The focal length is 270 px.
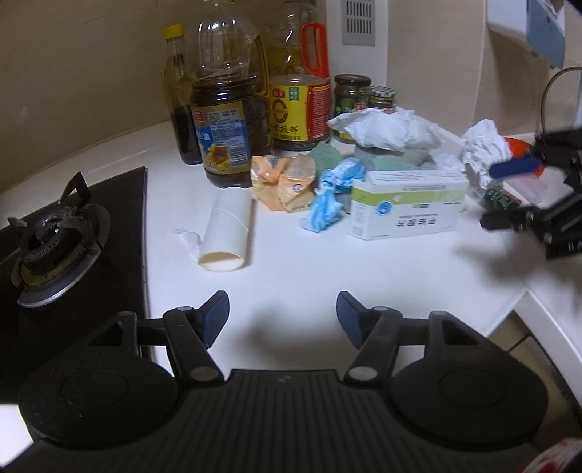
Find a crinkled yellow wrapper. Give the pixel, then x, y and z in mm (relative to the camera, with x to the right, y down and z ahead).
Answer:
(284, 182), at (-2, -55, 313)

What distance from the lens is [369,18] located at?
0.378 m

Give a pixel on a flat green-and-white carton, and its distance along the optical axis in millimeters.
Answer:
[407, 202], 255 millimeters

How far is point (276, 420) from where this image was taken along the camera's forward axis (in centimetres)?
4.5

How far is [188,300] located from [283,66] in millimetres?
350

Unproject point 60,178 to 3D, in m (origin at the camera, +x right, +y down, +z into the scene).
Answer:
(-0.488, -0.112, 0.428)

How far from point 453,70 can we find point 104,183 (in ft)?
2.091

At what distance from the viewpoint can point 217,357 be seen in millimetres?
196

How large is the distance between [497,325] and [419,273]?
0.333ft

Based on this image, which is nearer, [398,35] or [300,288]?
[300,288]

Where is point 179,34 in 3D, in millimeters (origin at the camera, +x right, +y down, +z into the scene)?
(-156, -286, 296)

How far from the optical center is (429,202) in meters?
0.256

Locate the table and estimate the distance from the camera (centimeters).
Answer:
(291, 269), 26.1 centimeters

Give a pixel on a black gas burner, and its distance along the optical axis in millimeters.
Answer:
[55,237], 250 millimeters

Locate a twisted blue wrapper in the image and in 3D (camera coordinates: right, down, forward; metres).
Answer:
[329,204], at (0.047, -0.027, 0.282)

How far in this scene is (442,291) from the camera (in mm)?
226

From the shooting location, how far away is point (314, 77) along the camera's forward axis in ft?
1.221

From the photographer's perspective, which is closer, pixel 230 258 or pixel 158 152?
pixel 230 258

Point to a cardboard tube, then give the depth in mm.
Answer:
(227, 233), 263 mm

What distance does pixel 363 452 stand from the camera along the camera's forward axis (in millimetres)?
35

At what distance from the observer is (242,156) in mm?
334

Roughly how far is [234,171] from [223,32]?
0.182m

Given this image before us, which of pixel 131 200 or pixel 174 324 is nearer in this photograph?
pixel 174 324
